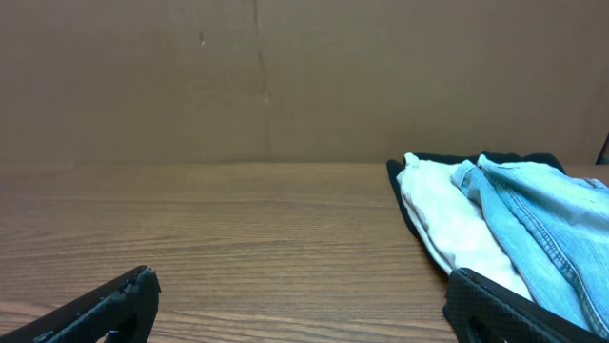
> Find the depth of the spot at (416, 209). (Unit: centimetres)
41 centimetres
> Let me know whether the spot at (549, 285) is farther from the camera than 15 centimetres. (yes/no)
yes
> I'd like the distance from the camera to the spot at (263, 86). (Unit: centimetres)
58 centimetres
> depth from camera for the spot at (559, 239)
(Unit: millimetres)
295 millimetres
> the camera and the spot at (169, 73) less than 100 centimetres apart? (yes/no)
yes
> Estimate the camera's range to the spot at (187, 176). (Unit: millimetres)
603 millimetres
